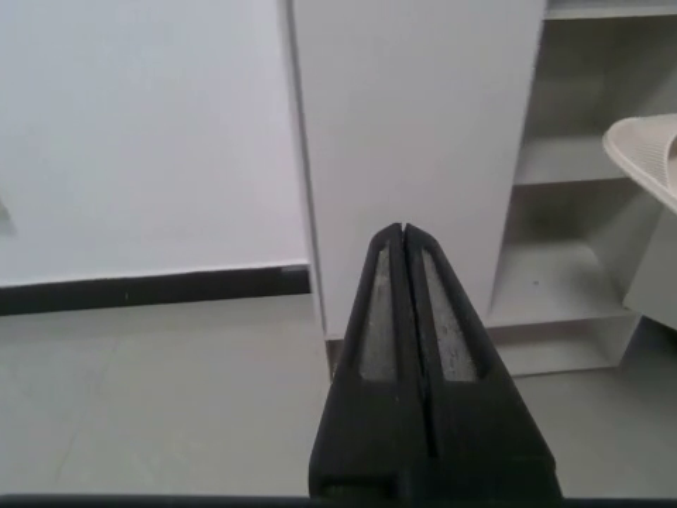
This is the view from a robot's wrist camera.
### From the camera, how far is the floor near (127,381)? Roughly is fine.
Roughly 0.65 m.

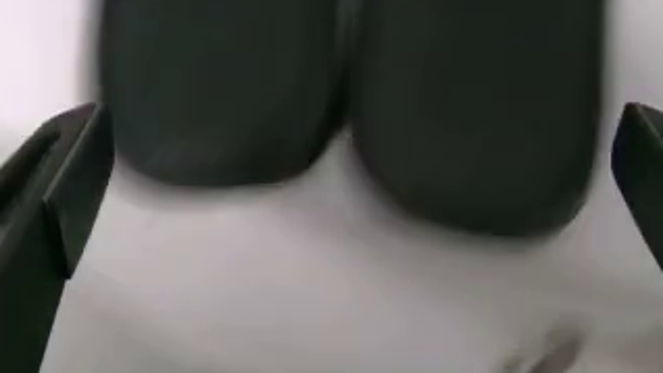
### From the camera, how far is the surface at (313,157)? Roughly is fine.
Roughly 0.20 m.

